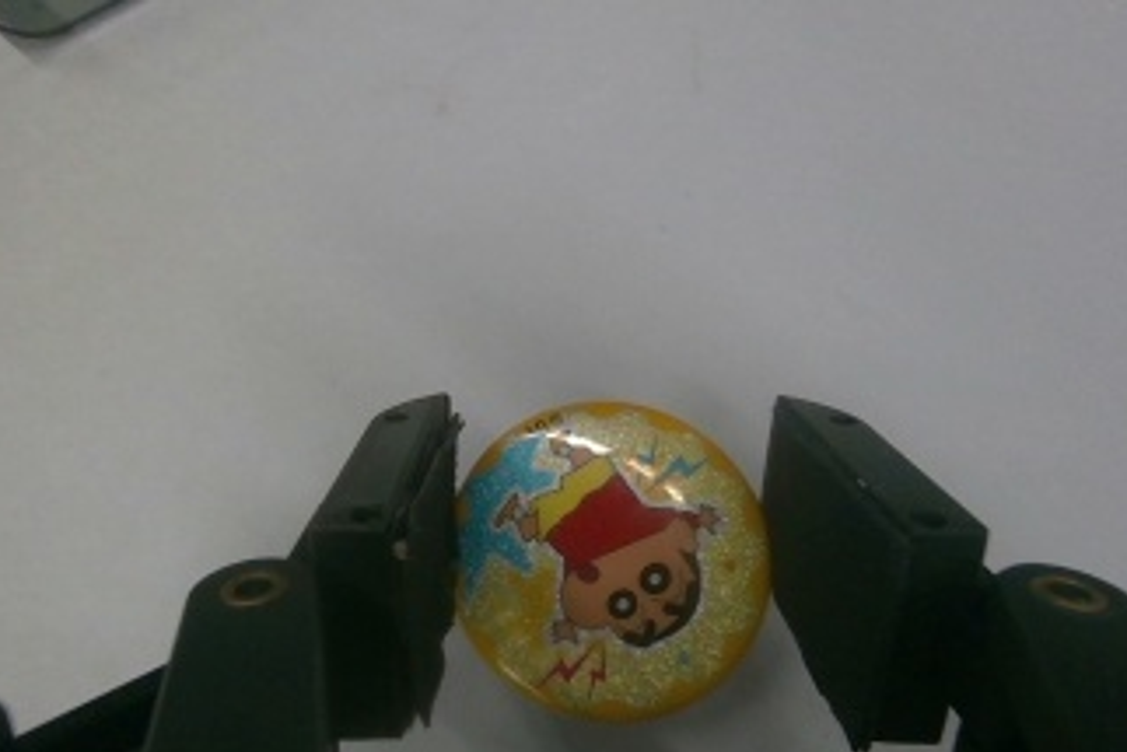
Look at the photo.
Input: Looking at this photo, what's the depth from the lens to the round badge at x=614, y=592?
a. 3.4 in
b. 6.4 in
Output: a
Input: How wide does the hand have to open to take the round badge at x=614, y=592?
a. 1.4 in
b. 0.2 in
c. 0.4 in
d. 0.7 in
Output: a
